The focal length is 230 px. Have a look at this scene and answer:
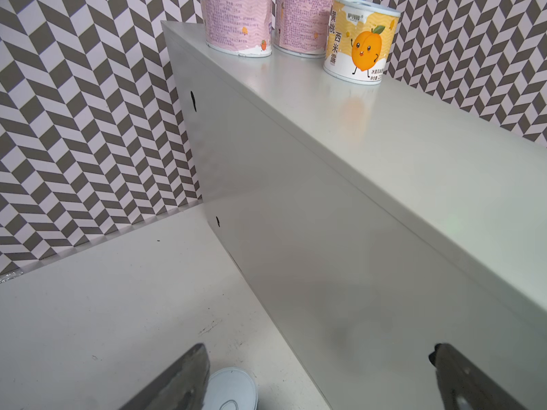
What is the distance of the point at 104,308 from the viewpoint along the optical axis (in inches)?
17.13

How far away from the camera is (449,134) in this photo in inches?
7.06

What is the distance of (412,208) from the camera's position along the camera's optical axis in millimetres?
109

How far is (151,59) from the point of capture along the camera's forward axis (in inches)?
18.44

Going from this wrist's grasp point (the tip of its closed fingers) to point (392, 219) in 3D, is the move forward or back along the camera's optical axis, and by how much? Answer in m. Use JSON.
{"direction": "forward", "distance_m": 0.031}

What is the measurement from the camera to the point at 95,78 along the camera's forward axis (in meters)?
0.443

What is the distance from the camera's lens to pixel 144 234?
21.48 inches

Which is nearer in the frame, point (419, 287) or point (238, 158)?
point (419, 287)

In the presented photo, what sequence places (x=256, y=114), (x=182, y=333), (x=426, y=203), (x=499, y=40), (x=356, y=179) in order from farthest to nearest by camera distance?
(x=499, y=40) > (x=182, y=333) > (x=256, y=114) > (x=356, y=179) > (x=426, y=203)

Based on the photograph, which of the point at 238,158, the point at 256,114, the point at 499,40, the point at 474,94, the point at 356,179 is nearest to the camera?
the point at 356,179

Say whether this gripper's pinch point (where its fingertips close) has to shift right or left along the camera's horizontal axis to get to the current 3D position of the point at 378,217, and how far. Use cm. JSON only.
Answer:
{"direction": "right", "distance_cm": 4.6}

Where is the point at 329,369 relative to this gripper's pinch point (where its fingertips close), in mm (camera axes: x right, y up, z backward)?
(52, -134, -175)

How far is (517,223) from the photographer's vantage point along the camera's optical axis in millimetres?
103

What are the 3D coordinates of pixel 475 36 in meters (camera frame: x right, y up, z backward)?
(0.443, 0.352, -0.454)

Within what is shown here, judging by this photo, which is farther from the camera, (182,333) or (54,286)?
(54,286)

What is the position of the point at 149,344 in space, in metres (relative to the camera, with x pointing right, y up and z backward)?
(-0.190, -0.208, -0.389)

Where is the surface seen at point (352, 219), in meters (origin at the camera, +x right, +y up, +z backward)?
(0.055, -0.010, -0.147)

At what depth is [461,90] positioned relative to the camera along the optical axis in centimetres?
50.2

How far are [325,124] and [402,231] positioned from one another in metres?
0.096

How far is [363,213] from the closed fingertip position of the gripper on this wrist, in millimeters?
83

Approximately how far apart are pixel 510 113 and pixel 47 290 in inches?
38.16

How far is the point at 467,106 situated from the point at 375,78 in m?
0.445

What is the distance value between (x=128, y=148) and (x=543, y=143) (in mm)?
865

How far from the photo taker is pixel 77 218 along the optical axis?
0.525 m

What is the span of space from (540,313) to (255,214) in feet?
0.858

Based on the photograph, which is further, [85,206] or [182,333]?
[85,206]

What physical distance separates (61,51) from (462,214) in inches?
21.15
